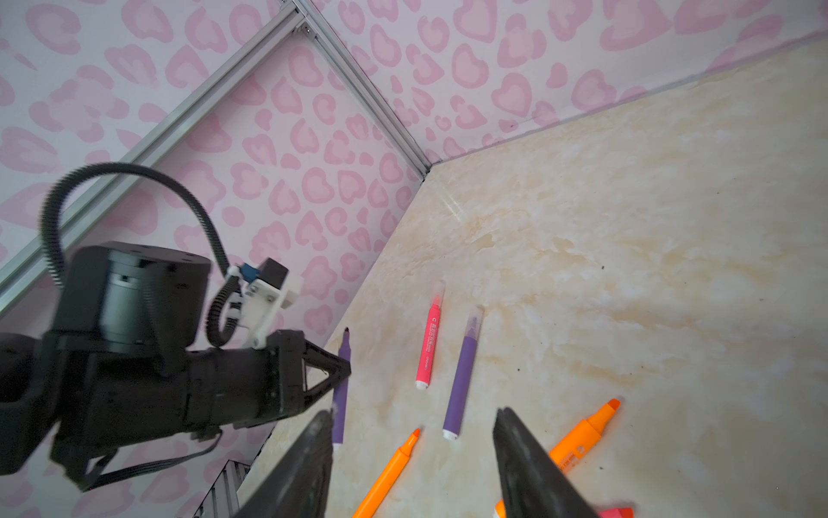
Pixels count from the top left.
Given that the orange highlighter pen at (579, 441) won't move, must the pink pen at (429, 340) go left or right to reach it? Right
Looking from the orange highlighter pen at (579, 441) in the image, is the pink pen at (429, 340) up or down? Up
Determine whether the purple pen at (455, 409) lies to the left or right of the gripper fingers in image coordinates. Right
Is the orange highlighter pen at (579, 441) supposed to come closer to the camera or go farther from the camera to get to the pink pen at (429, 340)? Farther
